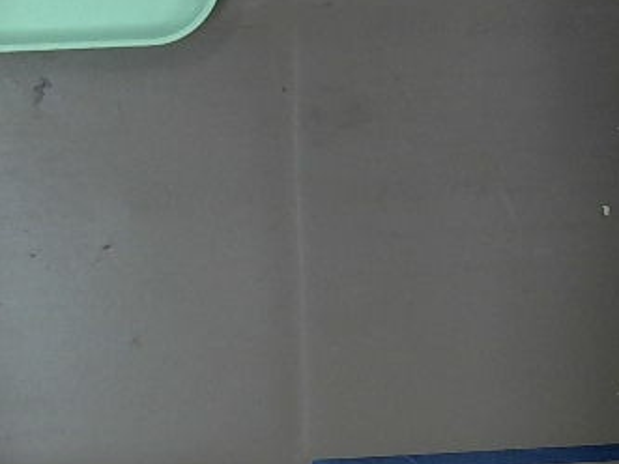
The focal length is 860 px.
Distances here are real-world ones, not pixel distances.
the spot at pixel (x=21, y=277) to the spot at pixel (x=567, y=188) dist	0.279 metres
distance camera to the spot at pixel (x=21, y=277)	0.432 metres
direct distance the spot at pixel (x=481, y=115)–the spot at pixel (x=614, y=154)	0.071 metres
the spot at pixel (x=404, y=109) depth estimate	0.426 metres
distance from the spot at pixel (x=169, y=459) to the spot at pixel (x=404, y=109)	0.222 metres
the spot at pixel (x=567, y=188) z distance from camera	0.441 metres
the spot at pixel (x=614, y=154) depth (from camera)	0.438 metres
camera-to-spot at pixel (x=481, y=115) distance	0.429 metres
